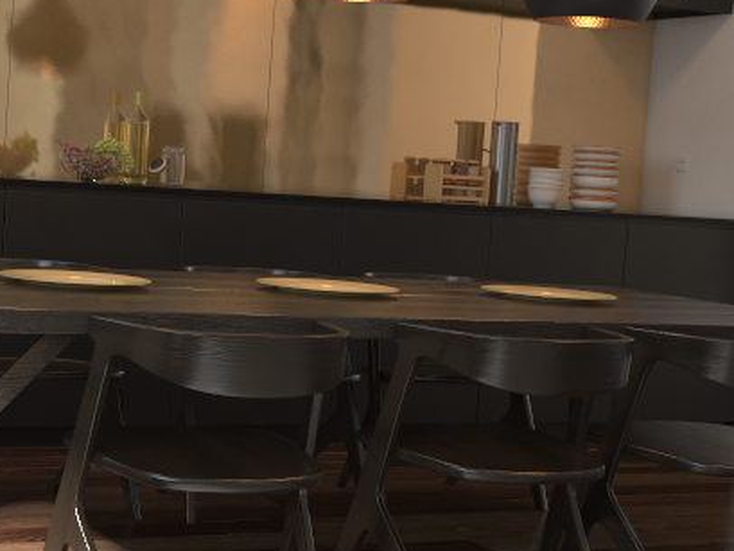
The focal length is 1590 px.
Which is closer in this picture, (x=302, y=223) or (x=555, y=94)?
(x=302, y=223)

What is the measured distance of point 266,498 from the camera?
186 inches

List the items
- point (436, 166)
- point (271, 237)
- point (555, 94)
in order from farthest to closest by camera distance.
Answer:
1. point (555, 94)
2. point (436, 166)
3. point (271, 237)

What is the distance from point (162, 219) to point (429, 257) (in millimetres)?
1074

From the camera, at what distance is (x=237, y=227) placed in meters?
5.47

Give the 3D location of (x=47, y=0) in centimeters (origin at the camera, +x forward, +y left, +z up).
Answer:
(577, 118, 102)

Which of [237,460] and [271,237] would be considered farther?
[271,237]

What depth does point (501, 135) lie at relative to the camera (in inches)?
262

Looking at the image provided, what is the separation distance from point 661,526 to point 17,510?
189 cm

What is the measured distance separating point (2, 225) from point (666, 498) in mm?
2311

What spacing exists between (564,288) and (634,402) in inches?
44.9

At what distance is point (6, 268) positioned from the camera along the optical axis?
3951 millimetres

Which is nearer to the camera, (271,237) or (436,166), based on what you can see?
(271,237)

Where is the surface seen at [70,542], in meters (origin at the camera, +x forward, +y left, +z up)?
(3.07, 0.58, -0.52)

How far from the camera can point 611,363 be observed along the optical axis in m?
3.34

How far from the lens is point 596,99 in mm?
7071

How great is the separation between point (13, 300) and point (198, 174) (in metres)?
3.06

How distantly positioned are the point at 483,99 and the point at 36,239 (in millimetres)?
2373

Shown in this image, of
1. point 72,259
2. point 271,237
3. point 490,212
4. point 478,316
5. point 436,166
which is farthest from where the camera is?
point 436,166

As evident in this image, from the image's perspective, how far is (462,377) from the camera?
465cm

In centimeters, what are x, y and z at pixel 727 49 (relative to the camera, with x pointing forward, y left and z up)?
(681, -148, 94)

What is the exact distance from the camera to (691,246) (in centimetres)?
649

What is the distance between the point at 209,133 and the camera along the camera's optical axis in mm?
6148
